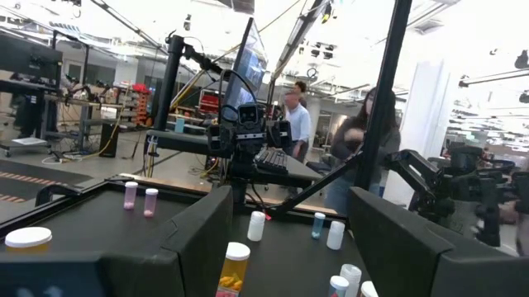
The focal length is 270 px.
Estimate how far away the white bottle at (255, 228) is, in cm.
50.3
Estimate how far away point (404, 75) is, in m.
3.44
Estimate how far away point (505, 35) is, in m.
2.94
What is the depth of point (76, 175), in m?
2.71
